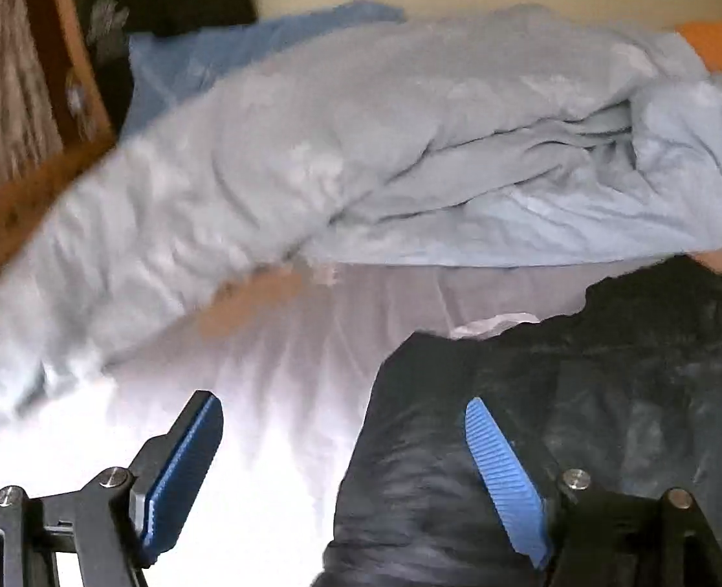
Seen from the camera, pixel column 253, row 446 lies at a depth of 10.9 inches.
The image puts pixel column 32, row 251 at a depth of 16.6 inches.
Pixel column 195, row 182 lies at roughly 19.4 inches from the camera.
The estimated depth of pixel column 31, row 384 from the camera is 13.7 inches.
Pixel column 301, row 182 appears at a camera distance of 18.8 inches.
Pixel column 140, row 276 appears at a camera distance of 17.5 inches.
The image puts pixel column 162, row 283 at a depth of 17.3 inches.
